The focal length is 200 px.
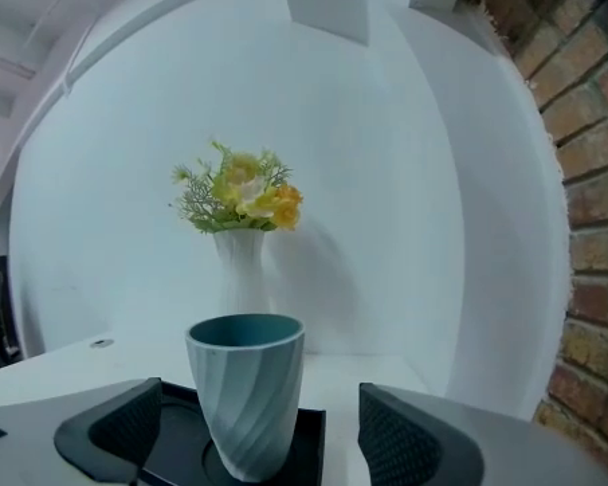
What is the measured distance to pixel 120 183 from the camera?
0.417 meters

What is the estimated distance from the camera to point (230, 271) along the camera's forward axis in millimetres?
260

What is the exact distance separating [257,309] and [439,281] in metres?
0.310

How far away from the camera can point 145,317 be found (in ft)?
1.242

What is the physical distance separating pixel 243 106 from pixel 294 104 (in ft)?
0.362

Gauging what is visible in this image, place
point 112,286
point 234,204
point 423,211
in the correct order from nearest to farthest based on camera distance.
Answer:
1. point 234,204
2. point 423,211
3. point 112,286

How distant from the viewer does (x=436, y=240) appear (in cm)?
34.7

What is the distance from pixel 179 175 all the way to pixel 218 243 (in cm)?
10.9

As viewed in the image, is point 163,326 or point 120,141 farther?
point 120,141

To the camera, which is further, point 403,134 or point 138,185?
point 138,185

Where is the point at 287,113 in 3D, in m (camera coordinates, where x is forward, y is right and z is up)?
(0.392, -0.023, 0.265)

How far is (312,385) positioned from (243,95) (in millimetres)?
580

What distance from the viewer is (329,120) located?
15.07 inches

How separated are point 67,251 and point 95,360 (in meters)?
0.511

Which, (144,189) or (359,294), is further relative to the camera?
(144,189)

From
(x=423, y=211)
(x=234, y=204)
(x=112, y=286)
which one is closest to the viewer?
(x=234, y=204)

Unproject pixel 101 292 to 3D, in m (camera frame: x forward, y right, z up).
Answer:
(0.395, -0.586, -0.123)

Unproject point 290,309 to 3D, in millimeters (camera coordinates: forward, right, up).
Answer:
(362, -22, -122)

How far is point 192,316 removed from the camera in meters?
0.371

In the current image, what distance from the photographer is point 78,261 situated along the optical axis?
16.29 inches

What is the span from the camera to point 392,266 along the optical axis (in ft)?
1.150

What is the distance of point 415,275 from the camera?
1.122 feet

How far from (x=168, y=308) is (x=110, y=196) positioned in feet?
1.250
